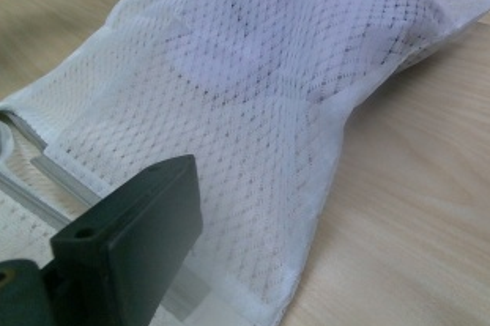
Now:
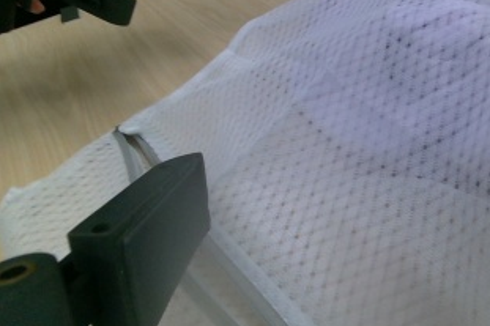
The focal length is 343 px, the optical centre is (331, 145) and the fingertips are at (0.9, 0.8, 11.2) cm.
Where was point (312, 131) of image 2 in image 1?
[166, 74]
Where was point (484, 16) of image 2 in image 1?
out of view
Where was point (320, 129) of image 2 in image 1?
[171, 69]
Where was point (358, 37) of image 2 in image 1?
out of view
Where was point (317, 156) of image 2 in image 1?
[169, 91]
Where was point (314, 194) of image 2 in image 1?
[166, 122]
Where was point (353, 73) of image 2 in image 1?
[199, 18]
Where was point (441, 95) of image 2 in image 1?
[270, 23]
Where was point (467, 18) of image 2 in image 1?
out of view
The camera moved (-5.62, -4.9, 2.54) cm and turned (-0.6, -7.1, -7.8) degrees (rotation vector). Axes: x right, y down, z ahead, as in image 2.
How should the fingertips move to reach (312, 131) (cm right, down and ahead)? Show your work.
Match in image 1: (166, 74)
Lens distortion: small
With the camera's turn undone = (166, 74) rotated by (0.6, 7.1, 7.8) degrees = (226, 56)
Shift in x = 226 - 312 = -86 px
Pixels from centre = 226 - 331 = -105 px
Depth = (focal length · move right - pixels from centre · move ahead) / shift = (343 · (-5.62) - (-105) · 2.54) / (-86) = (-1927.66 - (-266.7)) / (-86) = -1660.96 / (-86) = 19.3 cm
Right of the camera = (x - centre x) · depth / focal length = (312 - 331) · 19.3 / 343 = -1.1 cm
Down from the camera = (y - centre y) · depth / focal length = (131 - 145) · 19.3 / 343 = -0.8 cm
Offset = (right, down, depth) - fingertips = (-1.1, -0.8, 19.3) - (0.9, 0.8, 11.2) = (-2.0, -1.6, 8.1) cm
Between the fingers? no
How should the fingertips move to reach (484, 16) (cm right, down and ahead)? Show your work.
Match in image 1: out of view, so can't triangulate
Depth ≈ 18.0 cm
Right of the camera = (x - centre x) · depth / focal length = (484 - 331) · 18.0 / 343 = 8.0 cm
Down from the camera = (y - centre y) · depth / focal length = (16 - 145) · 18.0 / 343 = -6.8 cm
Offset = (right, down, depth) - fingertips = (8.0, -6.8, 18.0) - (0.9, 0.8, 11.2) = (7.1, -7.6, 6.8) cm
Between the fingers? no
